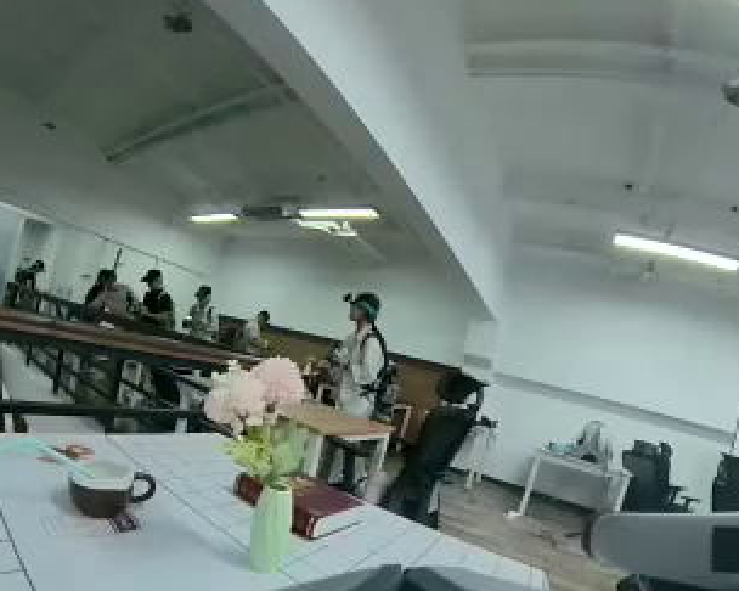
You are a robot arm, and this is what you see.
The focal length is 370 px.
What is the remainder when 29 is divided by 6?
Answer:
The remainder is 5.
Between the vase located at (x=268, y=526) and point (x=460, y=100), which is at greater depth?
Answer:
point (x=460, y=100)
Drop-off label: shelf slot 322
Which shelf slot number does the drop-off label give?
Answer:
Slot 322
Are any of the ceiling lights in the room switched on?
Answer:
Yes, they are on.
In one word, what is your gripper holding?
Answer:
Nothing
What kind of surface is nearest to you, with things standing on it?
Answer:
A white table with grid lines
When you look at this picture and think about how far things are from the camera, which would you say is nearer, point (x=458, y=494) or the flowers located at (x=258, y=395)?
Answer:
the flowers located at (x=258, y=395)
